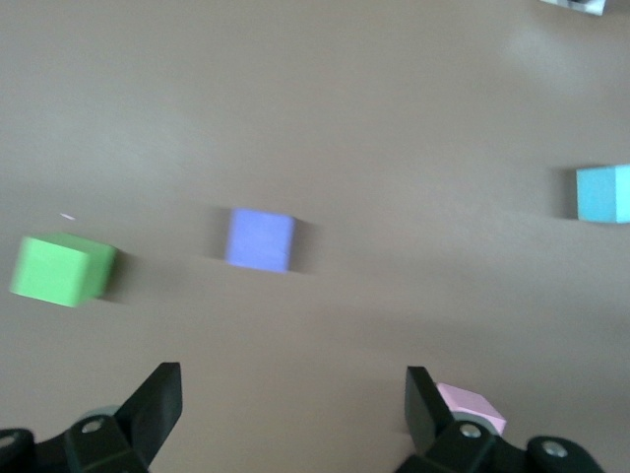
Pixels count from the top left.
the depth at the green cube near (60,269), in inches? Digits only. 15.1
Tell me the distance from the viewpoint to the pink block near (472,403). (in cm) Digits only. 44.2
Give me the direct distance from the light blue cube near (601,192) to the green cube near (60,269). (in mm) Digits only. 591
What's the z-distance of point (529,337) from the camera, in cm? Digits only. 48.3
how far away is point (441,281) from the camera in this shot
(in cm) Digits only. 46.9
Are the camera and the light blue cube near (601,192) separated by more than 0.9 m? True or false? False
